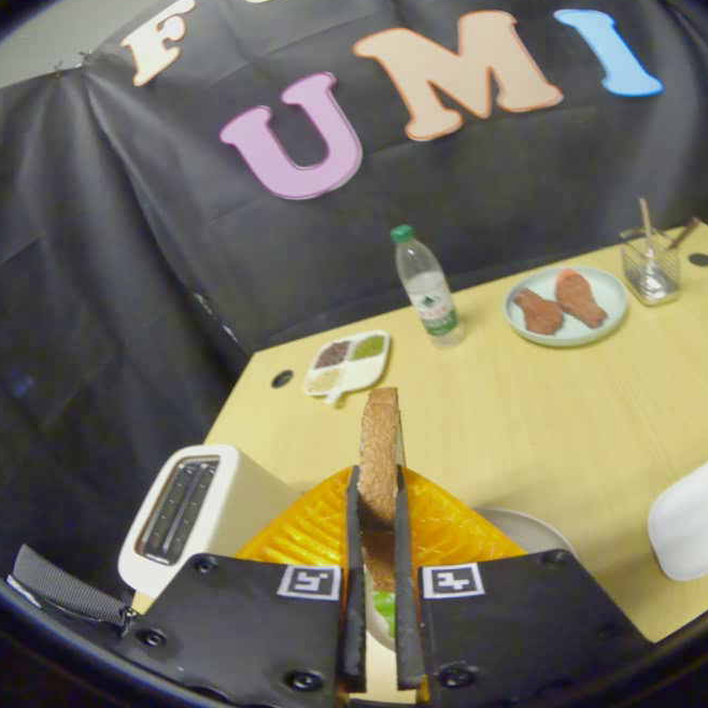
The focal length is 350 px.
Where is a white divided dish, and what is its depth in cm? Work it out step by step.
Pixel: (352, 372)
Edge pixels: (304, 385), (389, 345)
Apparent size = sqrt((389 - 304)**2 + (385 - 345)**2) = 94 px
Real size ~ 17.6 cm
Distance from the camera = focal length * real size / apparent size = 350 * 17.6 / 94 = 65.5 cm
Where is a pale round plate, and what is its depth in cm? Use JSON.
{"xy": [610, 292], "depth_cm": 50.8}
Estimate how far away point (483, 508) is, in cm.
32.0
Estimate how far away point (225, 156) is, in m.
0.686
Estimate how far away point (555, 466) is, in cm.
32.9
